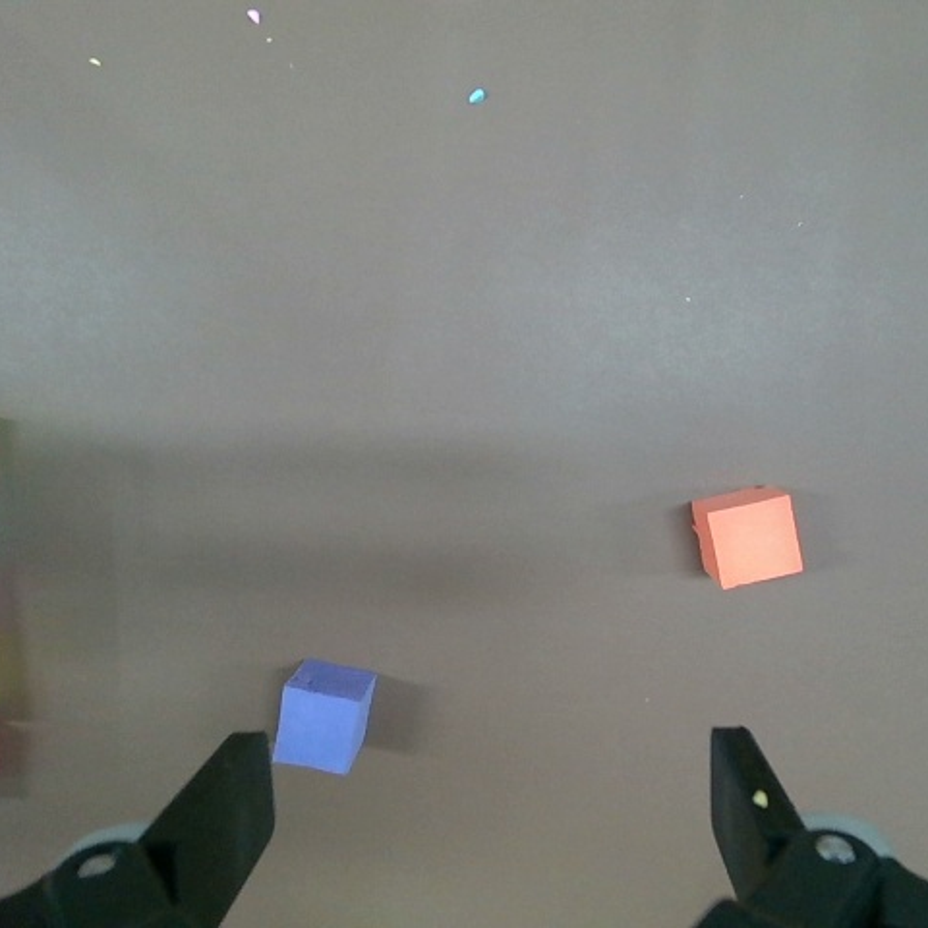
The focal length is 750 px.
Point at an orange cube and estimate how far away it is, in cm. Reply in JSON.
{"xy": [745, 526], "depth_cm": 54.1}
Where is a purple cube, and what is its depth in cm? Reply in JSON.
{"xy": [325, 704], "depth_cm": 56.3}
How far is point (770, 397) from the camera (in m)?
0.588
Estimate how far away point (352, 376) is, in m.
0.589
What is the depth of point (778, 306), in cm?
57.9
